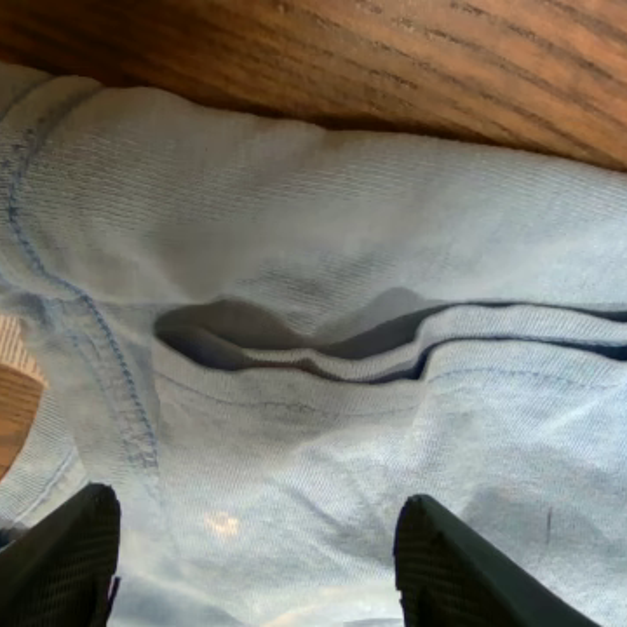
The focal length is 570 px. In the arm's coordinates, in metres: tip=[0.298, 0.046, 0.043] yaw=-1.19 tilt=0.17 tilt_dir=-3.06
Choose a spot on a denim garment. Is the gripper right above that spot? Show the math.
Denim garment: at (357, 319)
Spot straight below the gripper: (268, 346)
Error right in the picture ≈ 0.020 m
Error up in the picture ≈ 0.008 m
Picture right, in the arm's axes = (cos(yaw), sin(yaw)) = (cos(-1.19), sin(-1.19)) = (0.372, -0.928)
Picture up, in the arm's axes = (-sin(yaw), cos(yaw)) = (0.928, 0.372)
Move = error right × picture right + error up × picture up = 0.020 × (0.372, -0.928) + 0.008 × (0.928, 0.372) = (0.015, -0.016) m
Target = tip + move = (0.298, 0.046) + (0.015, -0.016) = (0.313, 0.030) m
Length of the move = √(0.015² + (-0.016)²) = 0.022 m
Lined up (within 0.02 m)? 0.022 ≥ 0.02, so no
